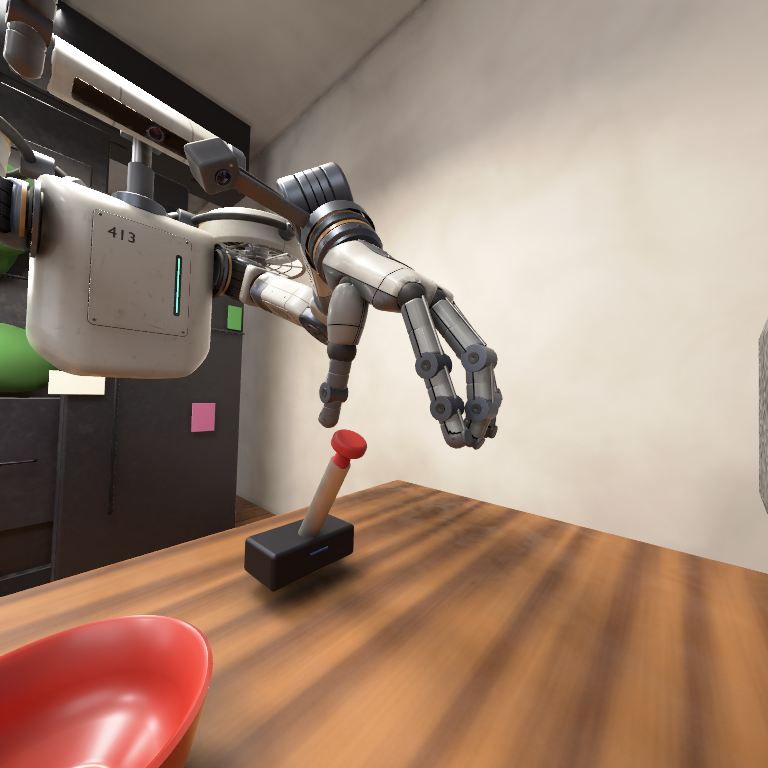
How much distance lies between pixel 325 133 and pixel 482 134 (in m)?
1.29

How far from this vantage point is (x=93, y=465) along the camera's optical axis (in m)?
1.48

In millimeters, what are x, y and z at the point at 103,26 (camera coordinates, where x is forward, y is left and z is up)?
(1844, 1609, 2051)

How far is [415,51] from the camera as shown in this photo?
67.52 inches

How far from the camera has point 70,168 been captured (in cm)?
153.9

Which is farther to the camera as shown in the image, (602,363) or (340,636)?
(602,363)

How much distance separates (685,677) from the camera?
205 millimetres

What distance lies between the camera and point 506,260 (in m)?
1.35

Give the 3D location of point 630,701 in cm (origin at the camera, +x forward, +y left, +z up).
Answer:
(18.8, -14.4, -18.6)

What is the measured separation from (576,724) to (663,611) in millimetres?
161

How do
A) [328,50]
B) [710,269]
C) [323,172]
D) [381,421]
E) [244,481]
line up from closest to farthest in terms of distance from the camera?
[323,172] < [710,269] < [381,421] < [328,50] < [244,481]

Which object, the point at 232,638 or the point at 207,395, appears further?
the point at 207,395

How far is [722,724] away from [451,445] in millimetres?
213

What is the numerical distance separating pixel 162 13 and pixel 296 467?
2.75 metres

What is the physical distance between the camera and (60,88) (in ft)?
1.48

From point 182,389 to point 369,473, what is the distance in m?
1.12

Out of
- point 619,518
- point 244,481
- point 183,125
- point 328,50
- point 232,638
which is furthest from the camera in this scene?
point 244,481

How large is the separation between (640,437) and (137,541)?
2219 millimetres

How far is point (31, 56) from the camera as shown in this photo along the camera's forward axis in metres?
0.19

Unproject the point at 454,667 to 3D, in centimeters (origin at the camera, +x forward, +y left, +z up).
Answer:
(20.8, -4.6, -18.3)

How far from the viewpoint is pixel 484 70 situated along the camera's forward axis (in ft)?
4.75

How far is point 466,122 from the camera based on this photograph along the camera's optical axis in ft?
4.91

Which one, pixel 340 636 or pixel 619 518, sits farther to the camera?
pixel 619 518
